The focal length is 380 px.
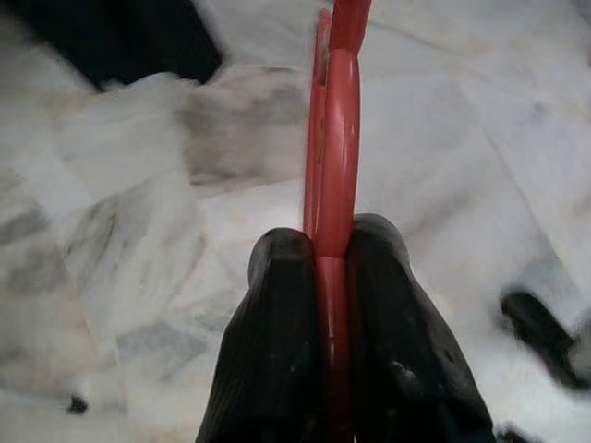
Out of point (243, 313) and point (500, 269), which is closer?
point (243, 313)

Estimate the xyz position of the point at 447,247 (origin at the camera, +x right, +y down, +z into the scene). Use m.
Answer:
(0.275, 0.049, 0.703)

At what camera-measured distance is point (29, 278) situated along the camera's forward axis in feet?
2.756

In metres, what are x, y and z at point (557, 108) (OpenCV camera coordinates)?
(0.535, -0.237, 0.780)

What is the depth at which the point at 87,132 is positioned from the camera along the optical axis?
0.912m

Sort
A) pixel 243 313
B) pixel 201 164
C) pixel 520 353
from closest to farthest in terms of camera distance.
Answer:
1. pixel 243 313
2. pixel 520 353
3. pixel 201 164

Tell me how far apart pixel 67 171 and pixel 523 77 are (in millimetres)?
1061

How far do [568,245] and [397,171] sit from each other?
333 millimetres

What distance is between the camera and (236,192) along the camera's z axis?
0.811 meters

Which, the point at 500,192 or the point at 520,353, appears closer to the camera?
the point at 520,353

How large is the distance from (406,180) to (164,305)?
21.66 inches

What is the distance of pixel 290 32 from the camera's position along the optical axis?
913 millimetres

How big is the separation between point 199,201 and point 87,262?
284 mm

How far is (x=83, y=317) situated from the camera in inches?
31.24

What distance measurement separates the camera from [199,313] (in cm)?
73.8

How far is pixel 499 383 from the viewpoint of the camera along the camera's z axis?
24.48 inches

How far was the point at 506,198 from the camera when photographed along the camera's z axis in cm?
71.8

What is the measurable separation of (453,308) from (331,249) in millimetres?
661

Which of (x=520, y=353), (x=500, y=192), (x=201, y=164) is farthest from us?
(x=201, y=164)

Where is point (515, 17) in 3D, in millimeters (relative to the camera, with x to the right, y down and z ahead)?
(493, -470, 857)

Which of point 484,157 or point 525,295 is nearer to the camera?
point 525,295

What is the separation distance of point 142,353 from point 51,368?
22.4cm

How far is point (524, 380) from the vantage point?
61.8 cm
